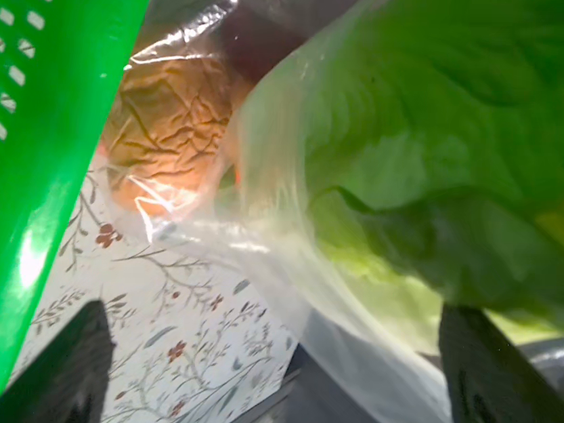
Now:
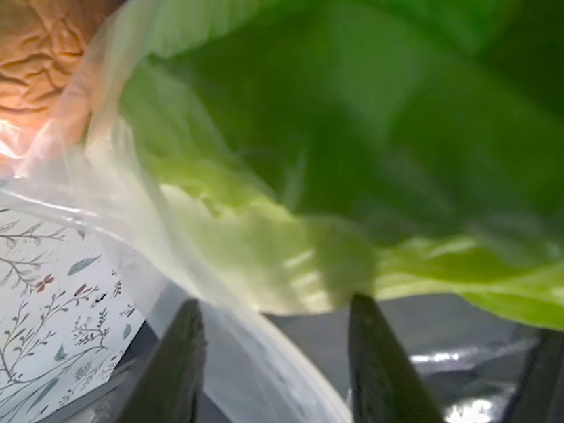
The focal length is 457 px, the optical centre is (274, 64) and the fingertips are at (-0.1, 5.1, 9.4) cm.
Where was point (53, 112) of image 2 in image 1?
[198, 171]
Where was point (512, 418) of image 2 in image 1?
out of view
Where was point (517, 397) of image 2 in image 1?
out of view
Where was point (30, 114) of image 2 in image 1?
[183, 175]
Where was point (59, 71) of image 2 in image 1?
[200, 138]
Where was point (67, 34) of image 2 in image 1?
[201, 108]
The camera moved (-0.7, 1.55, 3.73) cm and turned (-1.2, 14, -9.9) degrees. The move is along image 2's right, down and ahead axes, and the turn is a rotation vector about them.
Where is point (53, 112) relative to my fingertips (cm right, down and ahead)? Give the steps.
In image 1: (198, 171)
Lens distortion: small, but non-square pixels can throw off triangulation
Depth ≈ 16.3 cm
Right of the camera = (x − centre x) × depth / focal length = (53 − 274) × 16.3 / 457 = -7.9 cm
Down from the camera = (y − centre y) × depth / focal length = (112 − 64) × 16.3 / 457 = 1.7 cm
Offset = (right, down, depth) − fingertips = (-7.9, 1.7, 16.3) − (-0.1, 5.1, 9.4) = (-7.8, -3.4, 6.9) cm
Between the fingers? no
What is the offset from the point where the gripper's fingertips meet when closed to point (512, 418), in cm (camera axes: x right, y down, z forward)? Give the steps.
In image 1: out of view, so can't triangulate
Depth ≈ 12.1 cm
Right of the camera ≈ 6.3 cm
Down from the camera ≈ 8.8 cm
Offset = (right, down, depth) − fingertips = (6.3, 8.8, 12.1) − (-0.1, 5.1, 9.4) = (6.4, 3.7, 2.7) cm
Between the fingers? no
